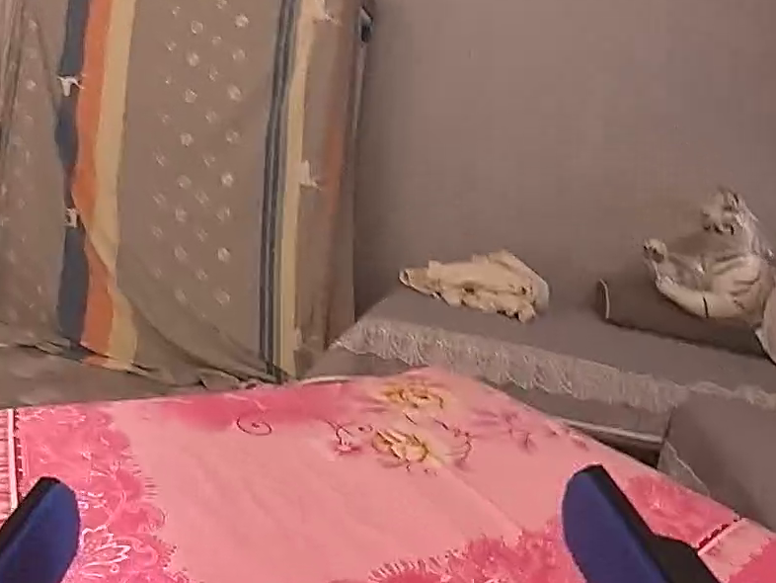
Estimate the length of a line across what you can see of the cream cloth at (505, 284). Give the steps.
Real span ≈ 46.1 cm
Endpoints: (425, 265), (549, 295)
Apparent span = √((549 - 425)² + (295 - 265)²) = 128 px
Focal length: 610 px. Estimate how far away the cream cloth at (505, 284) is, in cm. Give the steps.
Depth = focal length · real span / apparent span = 610 · 46.1 / 128 = 219.7 cm
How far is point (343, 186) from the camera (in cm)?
220.2
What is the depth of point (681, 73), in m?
2.09
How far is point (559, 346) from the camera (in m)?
1.70
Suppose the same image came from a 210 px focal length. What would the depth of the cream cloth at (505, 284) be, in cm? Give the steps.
Depth = focal length · real span / apparent span = 210 · 46.1 / 128 = 75.6 cm
